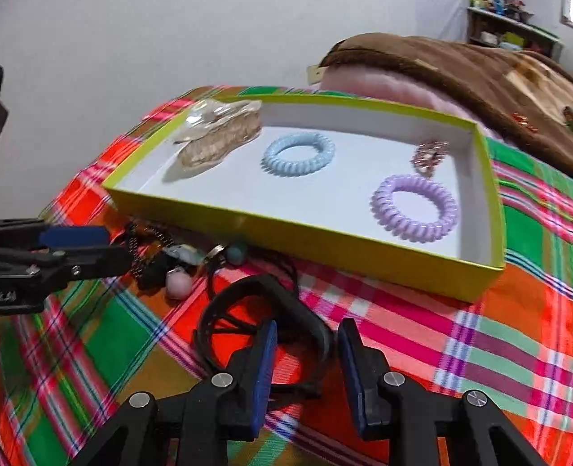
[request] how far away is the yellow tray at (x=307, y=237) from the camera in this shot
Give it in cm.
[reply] 13.0
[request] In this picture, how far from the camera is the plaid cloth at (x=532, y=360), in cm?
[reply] 8.6
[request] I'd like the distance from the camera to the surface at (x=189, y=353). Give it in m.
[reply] 0.125
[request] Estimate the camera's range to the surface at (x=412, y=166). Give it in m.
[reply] 0.190
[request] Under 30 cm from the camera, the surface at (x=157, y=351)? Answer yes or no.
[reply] Yes.
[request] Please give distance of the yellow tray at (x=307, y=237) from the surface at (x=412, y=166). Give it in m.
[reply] 0.117
